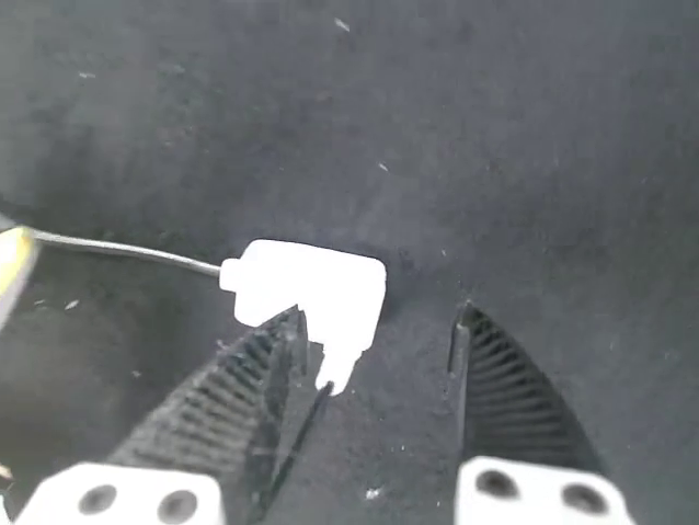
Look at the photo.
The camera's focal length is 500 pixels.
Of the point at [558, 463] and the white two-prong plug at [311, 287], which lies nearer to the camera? point at [558, 463]
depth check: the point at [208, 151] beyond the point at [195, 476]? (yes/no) yes
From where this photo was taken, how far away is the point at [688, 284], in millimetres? 184
